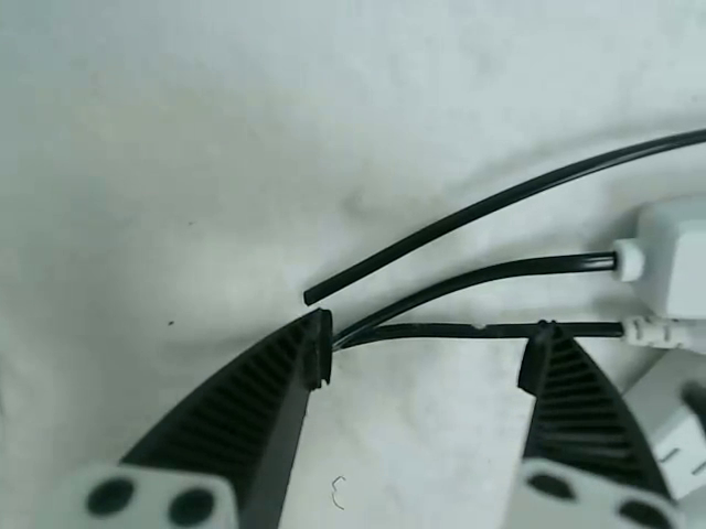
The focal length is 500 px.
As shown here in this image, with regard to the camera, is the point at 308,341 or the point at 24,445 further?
the point at 24,445

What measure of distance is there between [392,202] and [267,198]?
36 mm

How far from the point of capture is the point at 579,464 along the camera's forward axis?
0.269 feet

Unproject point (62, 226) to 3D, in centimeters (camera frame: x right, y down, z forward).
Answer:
(-8.7, -1.0, 15.4)

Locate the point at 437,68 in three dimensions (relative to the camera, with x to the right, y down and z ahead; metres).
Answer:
(0.023, -0.048, 0.129)

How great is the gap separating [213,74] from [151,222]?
4.8cm

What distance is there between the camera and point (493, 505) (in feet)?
0.63

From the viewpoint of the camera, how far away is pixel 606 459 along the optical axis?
0.08 m

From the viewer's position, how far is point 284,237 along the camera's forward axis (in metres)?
0.15

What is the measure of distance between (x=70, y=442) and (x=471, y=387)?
0.15 metres

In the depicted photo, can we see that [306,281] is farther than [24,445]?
No

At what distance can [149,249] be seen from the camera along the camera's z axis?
15.6 centimetres

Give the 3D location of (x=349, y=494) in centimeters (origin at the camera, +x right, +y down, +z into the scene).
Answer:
(0.1, 9.2, 19.5)

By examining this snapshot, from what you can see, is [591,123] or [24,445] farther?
[24,445]

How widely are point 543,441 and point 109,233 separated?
0.13 meters

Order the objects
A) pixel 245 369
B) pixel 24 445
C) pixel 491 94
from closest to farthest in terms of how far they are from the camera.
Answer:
pixel 245 369 < pixel 491 94 < pixel 24 445

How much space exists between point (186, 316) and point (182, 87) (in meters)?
0.07

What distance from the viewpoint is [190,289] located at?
161mm

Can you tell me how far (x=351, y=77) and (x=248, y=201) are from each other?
0.05m

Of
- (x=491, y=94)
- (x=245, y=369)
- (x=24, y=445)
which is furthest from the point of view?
(x=24, y=445)

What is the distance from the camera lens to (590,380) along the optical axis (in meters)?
0.10

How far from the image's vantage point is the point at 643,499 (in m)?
0.07

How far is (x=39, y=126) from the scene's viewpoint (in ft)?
0.47
